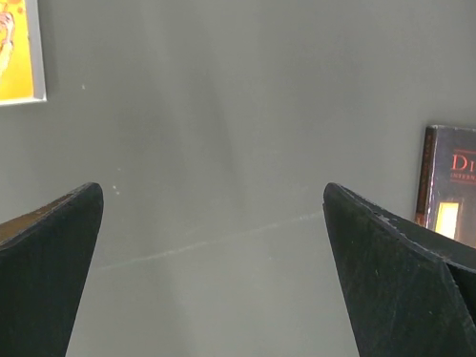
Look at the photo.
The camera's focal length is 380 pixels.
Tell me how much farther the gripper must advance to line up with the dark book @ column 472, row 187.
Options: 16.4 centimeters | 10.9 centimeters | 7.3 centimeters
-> 7.3 centimeters
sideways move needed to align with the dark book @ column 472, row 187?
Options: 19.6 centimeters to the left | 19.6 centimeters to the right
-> 19.6 centimeters to the right
